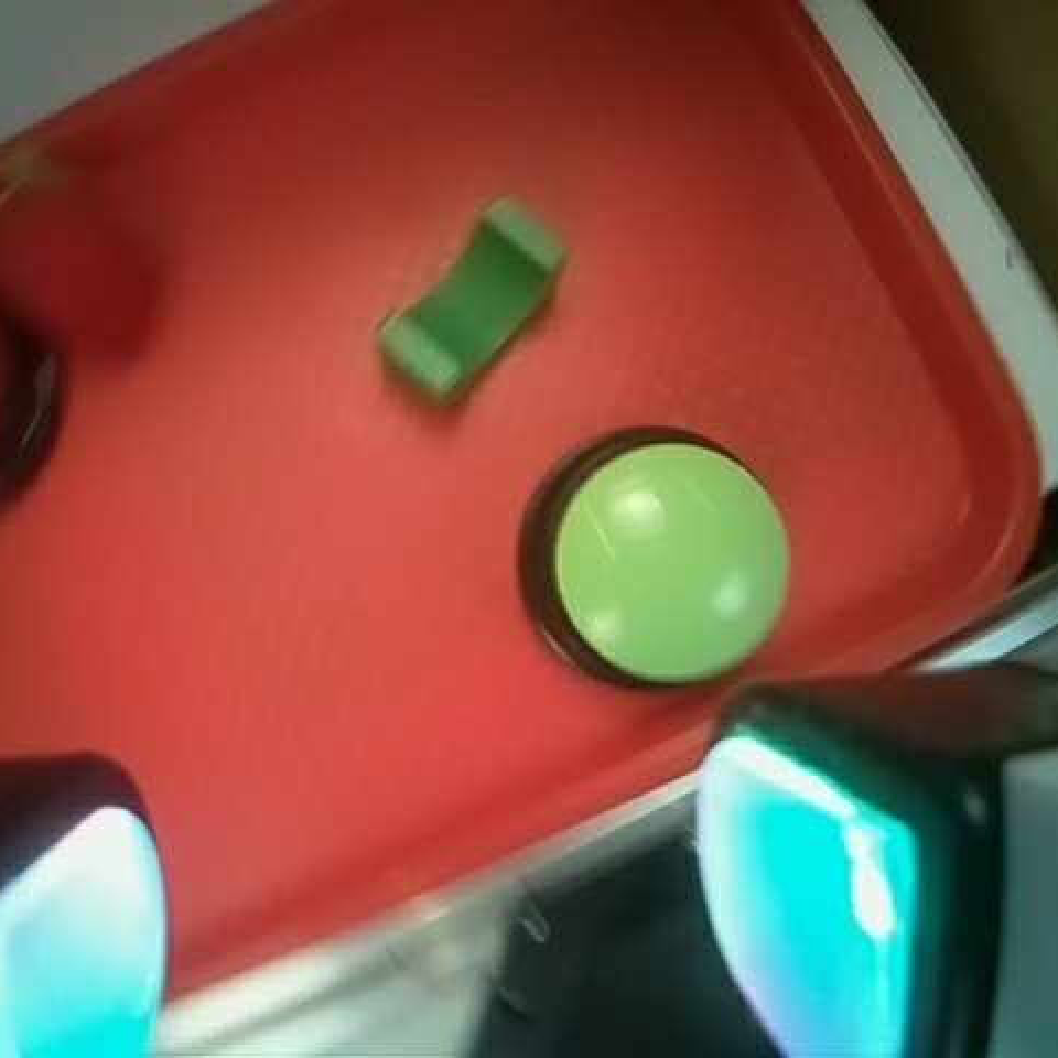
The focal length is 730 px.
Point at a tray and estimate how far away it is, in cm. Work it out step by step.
Location: (245, 594)
Edge pixels: (189, 49), (574, 820)
Apparent size = √((574 - 189)² + (820 - 49)²) = 862 px
True size ≈ 30.6 cm
Depth = focal length × true size / apparent size = 730 × 30.6 / 862 = 25.9 cm
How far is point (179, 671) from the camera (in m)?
0.255
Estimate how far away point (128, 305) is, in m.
0.257
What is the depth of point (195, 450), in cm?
25.9
